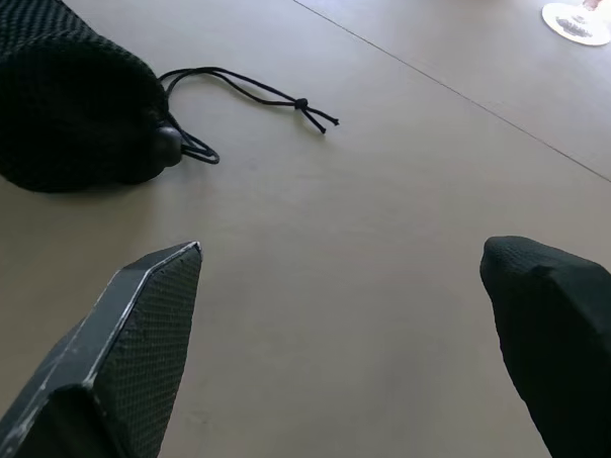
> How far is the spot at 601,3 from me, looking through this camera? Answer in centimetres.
roughly 41.0 centimeters
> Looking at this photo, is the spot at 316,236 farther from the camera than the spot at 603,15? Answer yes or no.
no
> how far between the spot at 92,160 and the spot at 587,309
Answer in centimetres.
roughly 17.0 centimeters
